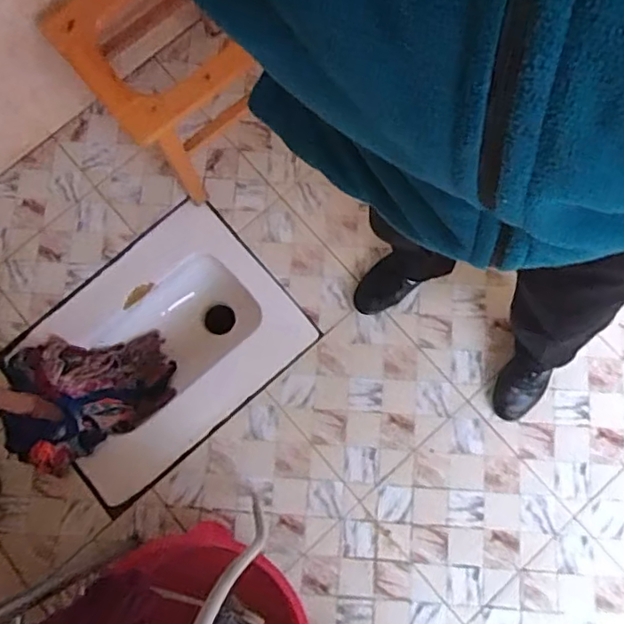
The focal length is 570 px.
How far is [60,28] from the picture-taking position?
3.174 ft

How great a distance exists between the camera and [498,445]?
1148 mm

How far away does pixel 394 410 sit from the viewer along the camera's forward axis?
46.46 inches

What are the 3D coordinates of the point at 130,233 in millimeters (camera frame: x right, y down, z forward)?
(-403, -175, 1272)

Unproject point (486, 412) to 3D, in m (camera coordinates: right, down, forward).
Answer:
(0.356, 0.205, 1.159)

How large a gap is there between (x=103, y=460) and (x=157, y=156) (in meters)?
0.659

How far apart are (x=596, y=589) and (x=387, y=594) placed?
1.305 ft

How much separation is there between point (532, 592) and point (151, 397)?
878 mm

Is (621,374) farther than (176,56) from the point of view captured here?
No

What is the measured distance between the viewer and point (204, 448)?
118.8 centimetres

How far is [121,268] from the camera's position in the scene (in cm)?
127.0

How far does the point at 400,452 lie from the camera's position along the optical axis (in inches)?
45.83

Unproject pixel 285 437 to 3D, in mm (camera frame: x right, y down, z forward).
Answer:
(-53, 256, 1180)

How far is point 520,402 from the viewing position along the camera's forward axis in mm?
1128

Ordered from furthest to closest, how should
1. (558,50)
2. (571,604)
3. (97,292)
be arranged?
(97,292) > (571,604) > (558,50)

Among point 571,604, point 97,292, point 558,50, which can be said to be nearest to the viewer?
point 558,50

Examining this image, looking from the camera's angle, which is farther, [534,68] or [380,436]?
[380,436]

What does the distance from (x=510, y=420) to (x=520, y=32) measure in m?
1.098

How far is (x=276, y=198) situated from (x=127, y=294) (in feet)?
1.274

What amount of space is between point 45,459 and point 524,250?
111.9cm

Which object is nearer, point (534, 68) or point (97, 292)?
point (534, 68)

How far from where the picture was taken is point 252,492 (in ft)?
3.810

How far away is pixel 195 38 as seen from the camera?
4.328 ft
